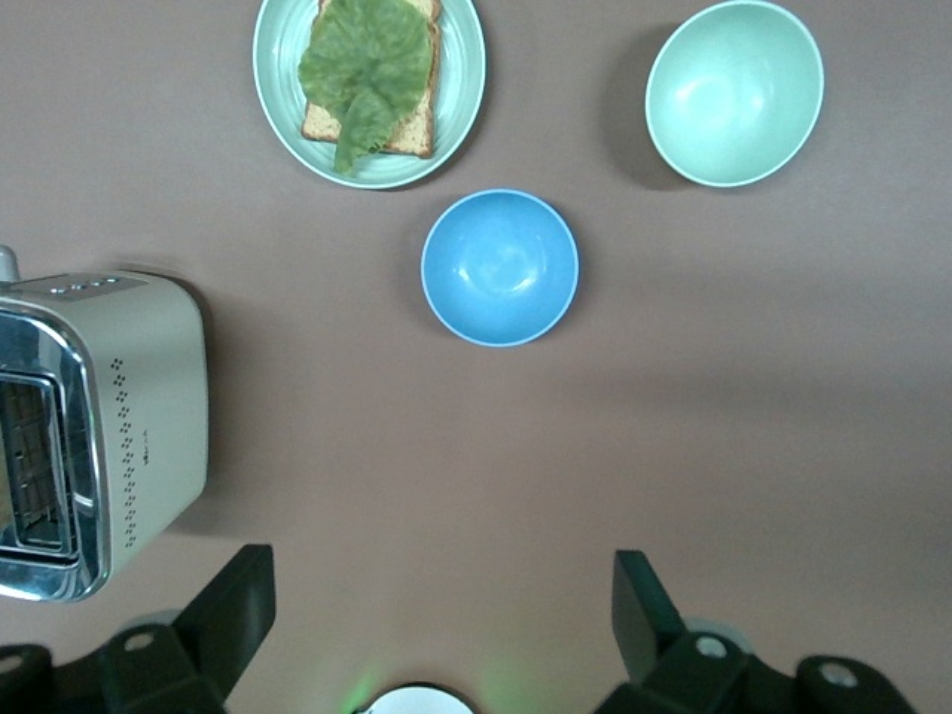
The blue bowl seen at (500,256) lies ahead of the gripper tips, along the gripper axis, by 38.6 cm.
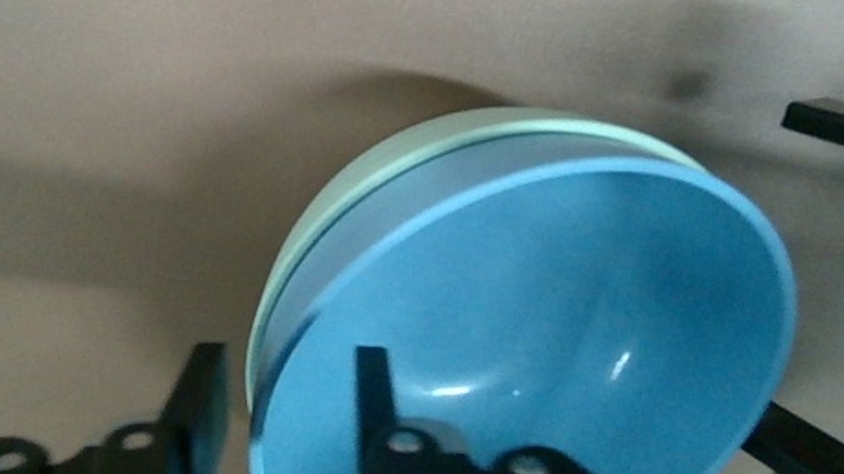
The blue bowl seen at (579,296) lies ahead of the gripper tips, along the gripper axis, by 5.2 cm.
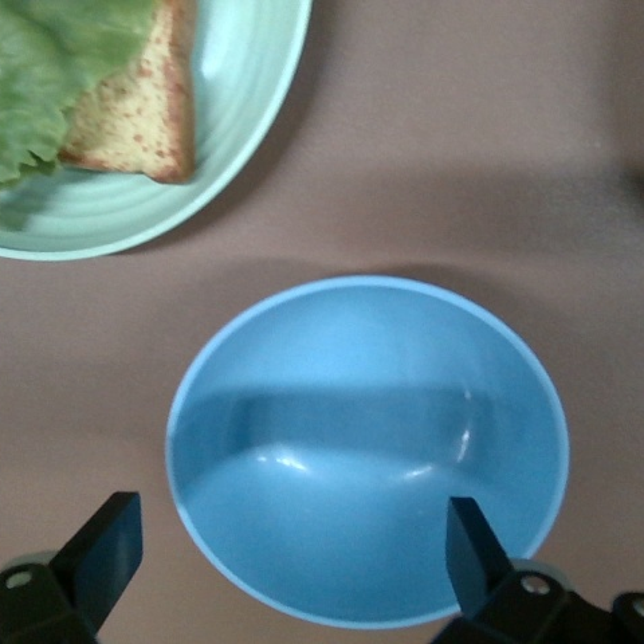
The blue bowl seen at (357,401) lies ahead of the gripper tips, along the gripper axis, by 6.1 cm.
